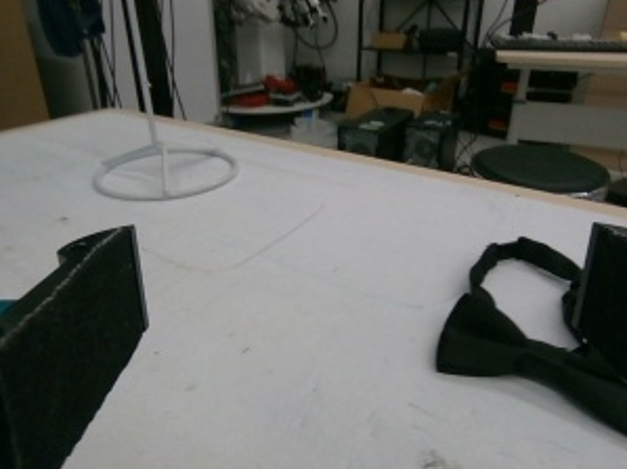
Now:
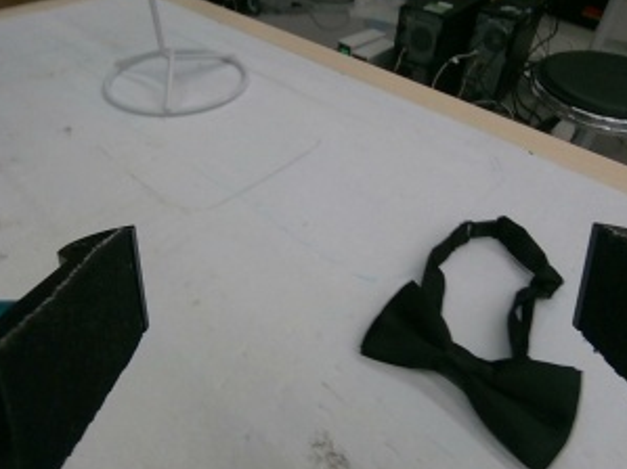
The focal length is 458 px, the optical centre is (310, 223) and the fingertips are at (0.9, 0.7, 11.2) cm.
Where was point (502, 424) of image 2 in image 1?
[610, 407]
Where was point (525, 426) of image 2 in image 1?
out of view
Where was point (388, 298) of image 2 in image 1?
[446, 315]
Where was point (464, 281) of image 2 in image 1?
[508, 296]
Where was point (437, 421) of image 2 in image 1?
[541, 421]
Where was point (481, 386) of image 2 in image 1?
[575, 373]
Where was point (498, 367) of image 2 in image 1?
[583, 351]
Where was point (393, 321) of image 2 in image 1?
[459, 333]
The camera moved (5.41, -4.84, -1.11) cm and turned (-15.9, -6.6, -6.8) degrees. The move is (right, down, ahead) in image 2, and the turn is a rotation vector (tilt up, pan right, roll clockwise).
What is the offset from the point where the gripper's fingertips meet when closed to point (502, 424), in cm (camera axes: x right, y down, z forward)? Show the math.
In image 1: (610, 407)
Lens distortion: small
Corrected for the turn = (610, 407) rotated by (15.9, 6.6, 6.8) degrees = (645, 316)
Parallax in x = 645 - 502 = 143 px
Pixels from centre = 645 - 310 = 335 px
Depth = (focal length * move right - pixels from centre * move ahead) / parallax = (458 * 5.41 - 335 * (-1.11)) / 143 = (2477.78 - (-371.85)) / 143 = 2849.63 / 143 = 19.9 cm
Right of the camera: about 8.4 cm
Down from the camera: about 8.9 cm
From the fingertips = (right, down, depth) - fingertips = (8.4, 8.9, 19.9) - (0.9, 0.7, 11.2) = (7.5, 8.2, 8.7) cm
Would closing now pinch that exact spot? no
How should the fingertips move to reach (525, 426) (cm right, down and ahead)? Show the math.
In image 1: out of view, so can't triangulate
Depth by eye: about 19.4 cm
Right of the camera = (x - centre x) * depth / focal length = (525 - 310) * 19.4 / 458 = 9.1 cm
Down from the camera = (y - centre y) * depth / focal length = (426 - 223) * 19.4 / 458 = 8.6 cm
From the fingertips = (right, down, depth) - fingertips = (9.1, 8.6, 19.4) - (0.9, 0.7, 11.2) = (8.2, 7.9, 8.2) cm
Would closing now pinch that exact spot? no
